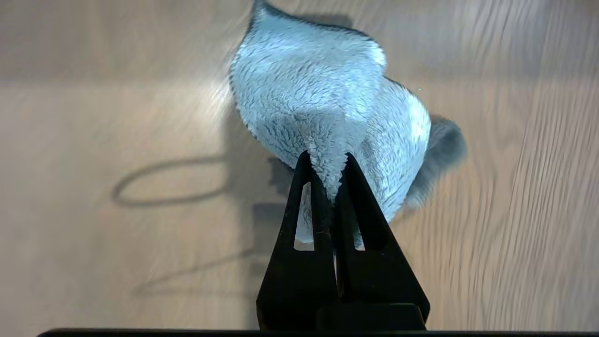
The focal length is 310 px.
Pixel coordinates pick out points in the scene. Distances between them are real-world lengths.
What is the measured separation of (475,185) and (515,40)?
0.397ft

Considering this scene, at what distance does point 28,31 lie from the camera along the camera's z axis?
0.698 ft

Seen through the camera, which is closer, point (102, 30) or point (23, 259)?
point (102, 30)

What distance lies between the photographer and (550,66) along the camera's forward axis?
0.242m

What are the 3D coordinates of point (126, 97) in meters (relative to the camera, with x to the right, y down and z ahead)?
(-0.135, -0.059, 0.232)

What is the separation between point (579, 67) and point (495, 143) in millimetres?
83

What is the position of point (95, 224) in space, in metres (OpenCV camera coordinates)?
(-0.184, 0.046, 0.268)

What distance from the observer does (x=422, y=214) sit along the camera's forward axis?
28.3 centimetres

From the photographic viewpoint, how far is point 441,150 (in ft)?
0.845

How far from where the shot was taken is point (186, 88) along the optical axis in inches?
9.18

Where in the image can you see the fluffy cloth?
(322, 94)

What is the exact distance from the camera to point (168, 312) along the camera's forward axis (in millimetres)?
307

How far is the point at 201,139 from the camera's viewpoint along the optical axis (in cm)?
24.7

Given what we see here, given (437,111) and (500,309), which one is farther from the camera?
(500,309)

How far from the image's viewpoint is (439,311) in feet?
1.077

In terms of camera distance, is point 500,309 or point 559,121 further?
point 500,309

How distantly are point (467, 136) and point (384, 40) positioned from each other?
10.8 centimetres

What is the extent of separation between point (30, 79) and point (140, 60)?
8.3 centimetres
